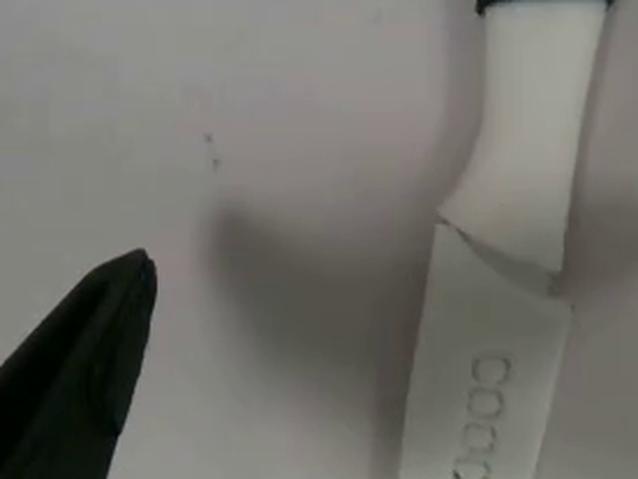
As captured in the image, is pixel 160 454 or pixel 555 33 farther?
pixel 160 454

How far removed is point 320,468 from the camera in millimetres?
155

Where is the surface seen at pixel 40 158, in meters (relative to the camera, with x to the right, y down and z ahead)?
(-0.052, -0.015, 0.149)

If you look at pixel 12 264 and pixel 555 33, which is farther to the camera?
pixel 12 264

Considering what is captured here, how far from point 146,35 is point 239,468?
0.286 feet

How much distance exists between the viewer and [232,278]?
0.488ft

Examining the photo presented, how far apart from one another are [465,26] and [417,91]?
0.046 feet

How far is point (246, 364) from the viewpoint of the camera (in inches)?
5.98

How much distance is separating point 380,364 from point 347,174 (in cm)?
3.8

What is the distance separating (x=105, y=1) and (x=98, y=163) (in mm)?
29

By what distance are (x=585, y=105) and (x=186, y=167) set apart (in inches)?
2.95

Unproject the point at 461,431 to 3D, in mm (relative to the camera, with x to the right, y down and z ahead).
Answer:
(27, 37, 141)

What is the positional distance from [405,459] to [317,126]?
6.6cm

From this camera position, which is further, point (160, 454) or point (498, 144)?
point (160, 454)

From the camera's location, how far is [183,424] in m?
0.156

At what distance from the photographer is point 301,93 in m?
0.140

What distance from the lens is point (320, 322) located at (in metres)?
0.148

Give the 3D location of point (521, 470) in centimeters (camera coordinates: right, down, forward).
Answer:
(4.0, 4.6, 14.1)

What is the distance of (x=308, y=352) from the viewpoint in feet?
0.491

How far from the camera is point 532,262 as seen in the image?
0.133m

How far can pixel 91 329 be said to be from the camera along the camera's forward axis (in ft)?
0.329
